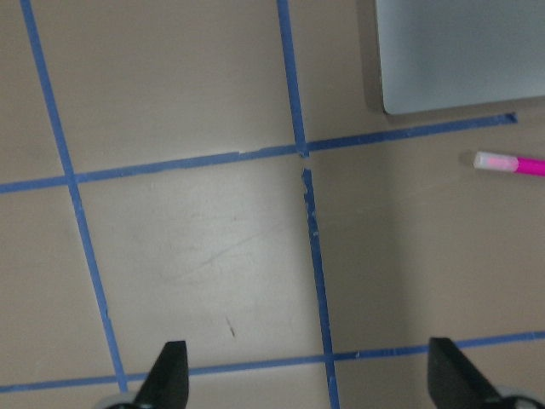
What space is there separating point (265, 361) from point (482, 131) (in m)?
0.332

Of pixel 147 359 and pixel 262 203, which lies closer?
pixel 262 203

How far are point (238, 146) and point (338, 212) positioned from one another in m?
0.122

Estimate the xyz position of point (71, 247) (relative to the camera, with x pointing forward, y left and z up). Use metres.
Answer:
(0.425, 0.219, -0.045)

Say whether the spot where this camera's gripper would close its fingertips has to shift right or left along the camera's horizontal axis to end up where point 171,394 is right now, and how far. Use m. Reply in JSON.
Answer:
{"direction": "left", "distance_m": 0.045}

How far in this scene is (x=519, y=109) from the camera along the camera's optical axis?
37.6cm

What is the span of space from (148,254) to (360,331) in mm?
245

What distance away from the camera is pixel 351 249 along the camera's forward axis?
0.413 metres

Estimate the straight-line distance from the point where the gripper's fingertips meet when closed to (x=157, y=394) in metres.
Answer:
0.067

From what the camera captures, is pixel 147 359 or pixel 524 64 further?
pixel 147 359

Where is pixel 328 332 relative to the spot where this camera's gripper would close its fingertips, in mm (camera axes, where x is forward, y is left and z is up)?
(274, -46, -82)

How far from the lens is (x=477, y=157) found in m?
0.384

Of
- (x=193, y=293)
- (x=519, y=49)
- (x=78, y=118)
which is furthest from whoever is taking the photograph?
(x=193, y=293)

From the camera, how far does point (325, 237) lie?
1.348ft

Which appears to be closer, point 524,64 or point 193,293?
point 524,64

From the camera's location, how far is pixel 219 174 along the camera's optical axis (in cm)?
40.1

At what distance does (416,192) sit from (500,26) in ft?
0.540

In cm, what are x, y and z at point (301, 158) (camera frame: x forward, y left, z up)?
(39.4, -2.6, 4.7)

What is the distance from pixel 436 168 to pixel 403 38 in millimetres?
127

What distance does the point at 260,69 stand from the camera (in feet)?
1.237

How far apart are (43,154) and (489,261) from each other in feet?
1.548

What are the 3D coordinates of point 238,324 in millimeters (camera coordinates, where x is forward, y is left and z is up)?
(437, 41, -131)

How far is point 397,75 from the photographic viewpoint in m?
0.364

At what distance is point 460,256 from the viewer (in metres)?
0.409

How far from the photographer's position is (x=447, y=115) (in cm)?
37.9

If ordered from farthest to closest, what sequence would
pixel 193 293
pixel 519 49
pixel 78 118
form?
pixel 193 293
pixel 78 118
pixel 519 49

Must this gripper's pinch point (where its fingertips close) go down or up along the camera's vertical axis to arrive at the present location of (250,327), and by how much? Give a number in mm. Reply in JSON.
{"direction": "down", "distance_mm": 77}
